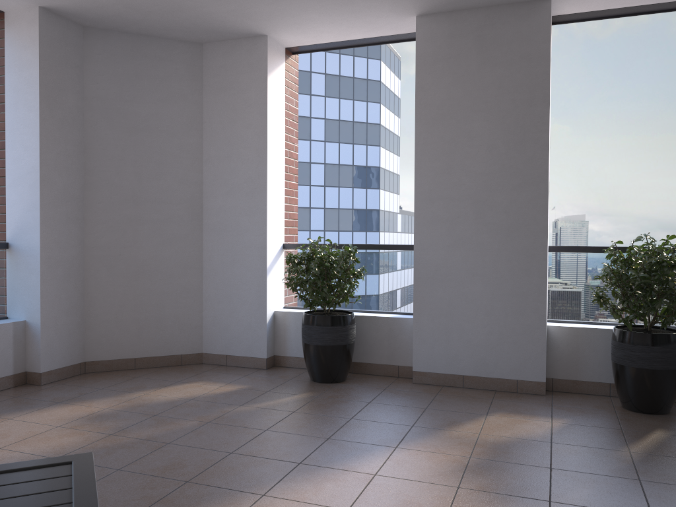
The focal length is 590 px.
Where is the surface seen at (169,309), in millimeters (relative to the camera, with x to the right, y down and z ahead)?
(-1496, 502, 5211)

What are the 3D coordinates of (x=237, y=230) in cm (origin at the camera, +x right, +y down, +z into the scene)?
(-89, -20, 519)

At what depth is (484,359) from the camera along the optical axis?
176 inches

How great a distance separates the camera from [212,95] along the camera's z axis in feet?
17.2

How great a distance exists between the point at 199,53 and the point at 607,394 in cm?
440

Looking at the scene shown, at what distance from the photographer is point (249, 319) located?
17.0 ft

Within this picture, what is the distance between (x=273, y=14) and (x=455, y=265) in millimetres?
2419

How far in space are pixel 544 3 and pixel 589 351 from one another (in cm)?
258

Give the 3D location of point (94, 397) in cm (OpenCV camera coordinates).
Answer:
(-175, 103, 420)

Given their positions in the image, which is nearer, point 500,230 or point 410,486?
point 410,486

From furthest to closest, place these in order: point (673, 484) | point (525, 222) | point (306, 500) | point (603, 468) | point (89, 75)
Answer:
point (89, 75) > point (525, 222) > point (603, 468) > point (673, 484) > point (306, 500)

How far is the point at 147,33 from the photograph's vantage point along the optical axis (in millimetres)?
5038

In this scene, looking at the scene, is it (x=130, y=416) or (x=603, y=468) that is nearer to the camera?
(x=603, y=468)

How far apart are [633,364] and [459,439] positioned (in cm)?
138

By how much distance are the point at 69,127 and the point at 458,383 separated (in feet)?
12.2

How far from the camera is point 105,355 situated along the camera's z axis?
16.4 ft

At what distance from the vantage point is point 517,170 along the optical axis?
4357mm

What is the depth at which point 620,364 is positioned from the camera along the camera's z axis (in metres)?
3.93

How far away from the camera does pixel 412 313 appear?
5.00 metres

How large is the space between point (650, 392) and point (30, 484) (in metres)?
3.64

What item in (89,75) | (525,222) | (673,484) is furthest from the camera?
(89,75)

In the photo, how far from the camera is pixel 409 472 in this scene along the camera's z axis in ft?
9.45
